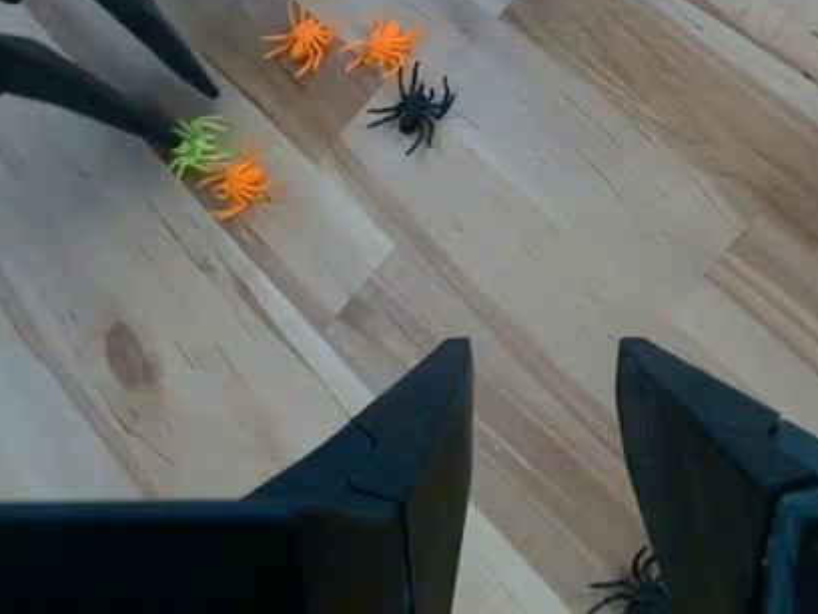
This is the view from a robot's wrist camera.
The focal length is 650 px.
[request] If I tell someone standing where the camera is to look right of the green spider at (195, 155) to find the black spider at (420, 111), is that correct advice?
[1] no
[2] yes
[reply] [2] yes
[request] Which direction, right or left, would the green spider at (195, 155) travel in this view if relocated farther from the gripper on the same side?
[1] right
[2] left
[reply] [2] left
